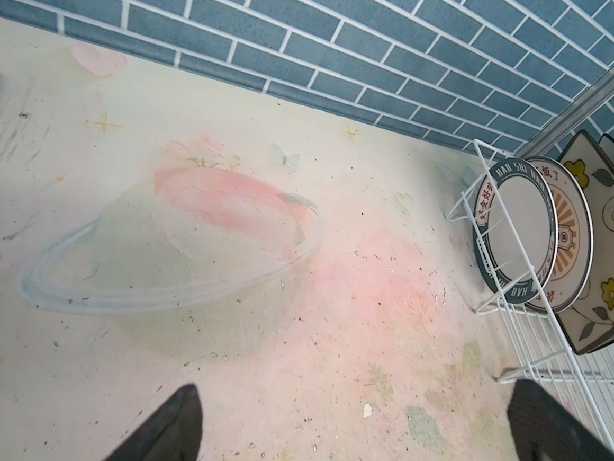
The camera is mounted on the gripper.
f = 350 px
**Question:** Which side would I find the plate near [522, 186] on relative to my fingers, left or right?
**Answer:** Right for the plate near [522, 186].

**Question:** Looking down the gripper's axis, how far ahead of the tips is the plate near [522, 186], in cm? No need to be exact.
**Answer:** Estimated 36cm.

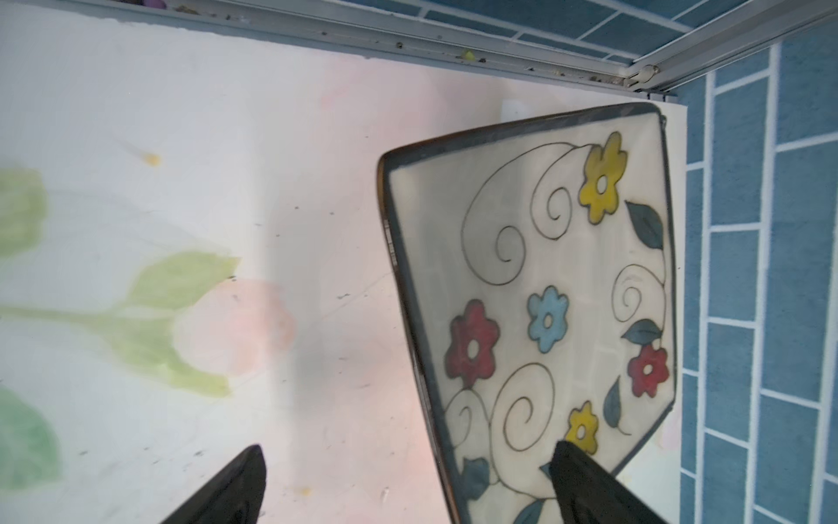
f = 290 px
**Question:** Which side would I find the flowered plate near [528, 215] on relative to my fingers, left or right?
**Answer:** Right for the flowered plate near [528, 215].

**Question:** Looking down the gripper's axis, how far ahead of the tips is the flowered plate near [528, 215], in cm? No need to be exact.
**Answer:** Estimated 9cm.

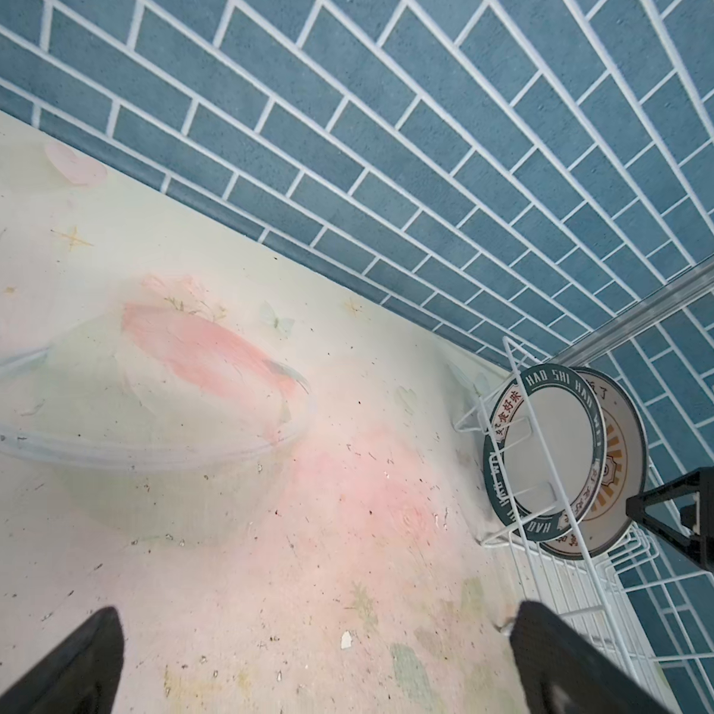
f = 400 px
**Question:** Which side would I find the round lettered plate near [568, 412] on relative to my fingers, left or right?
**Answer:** Right for the round lettered plate near [568, 412].

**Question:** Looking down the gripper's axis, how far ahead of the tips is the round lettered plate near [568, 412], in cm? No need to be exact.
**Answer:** Estimated 30cm.

